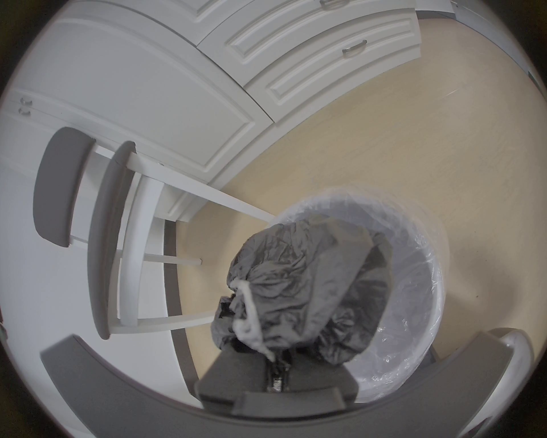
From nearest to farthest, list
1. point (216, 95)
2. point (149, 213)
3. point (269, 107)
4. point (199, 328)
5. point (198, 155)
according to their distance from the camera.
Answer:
point (149, 213), point (216, 95), point (269, 107), point (198, 155), point (199, 328)

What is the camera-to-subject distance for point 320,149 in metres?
0.457

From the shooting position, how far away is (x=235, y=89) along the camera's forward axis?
0.353m

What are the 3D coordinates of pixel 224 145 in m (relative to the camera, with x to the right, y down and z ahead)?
(-0.188, -0.285, 0.523)

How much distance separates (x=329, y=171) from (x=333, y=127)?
181 mm

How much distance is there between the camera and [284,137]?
1.860 feet

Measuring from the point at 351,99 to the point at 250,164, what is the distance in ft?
1.644

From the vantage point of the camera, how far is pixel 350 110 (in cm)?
41.7

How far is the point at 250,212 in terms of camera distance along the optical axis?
0.371 m

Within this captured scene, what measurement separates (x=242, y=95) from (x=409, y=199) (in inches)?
21.90

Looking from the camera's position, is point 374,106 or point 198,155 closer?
point 374,106

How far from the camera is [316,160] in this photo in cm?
46.0

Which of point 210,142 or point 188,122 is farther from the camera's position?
point 210,142

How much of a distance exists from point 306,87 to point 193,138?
43.0 centimetres

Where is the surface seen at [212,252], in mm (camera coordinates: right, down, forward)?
(-285, 155, 659)

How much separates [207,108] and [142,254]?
44.9 cm

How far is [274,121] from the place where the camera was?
19.20 inches

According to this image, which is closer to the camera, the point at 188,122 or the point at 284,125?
the point at 188,122

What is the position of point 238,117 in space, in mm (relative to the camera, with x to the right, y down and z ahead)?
(-119, -350, 439)

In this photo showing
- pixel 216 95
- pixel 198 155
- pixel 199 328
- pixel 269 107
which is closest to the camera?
pixel 216 95

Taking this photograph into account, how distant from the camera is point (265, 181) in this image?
22.42 inches

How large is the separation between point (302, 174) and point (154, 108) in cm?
52.7

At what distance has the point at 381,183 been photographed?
33.0 centimetres
